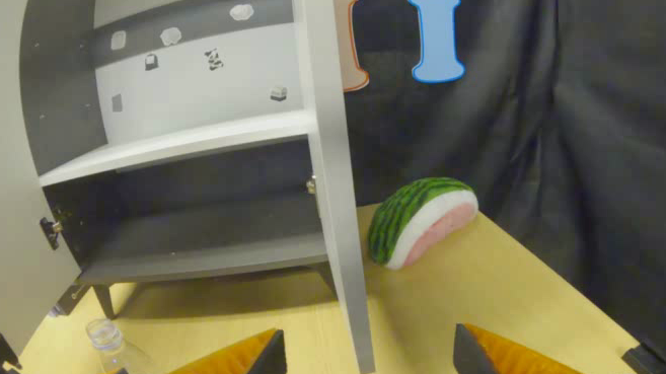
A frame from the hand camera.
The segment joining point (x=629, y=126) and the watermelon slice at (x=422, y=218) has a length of 0.65 metres.
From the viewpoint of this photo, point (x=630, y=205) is 0.59 metres away.
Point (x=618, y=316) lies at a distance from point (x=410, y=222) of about 0.84 metres.
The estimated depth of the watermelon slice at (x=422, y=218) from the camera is 0.54 metres.
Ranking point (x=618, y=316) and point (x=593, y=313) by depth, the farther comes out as point (x=618, y=316).
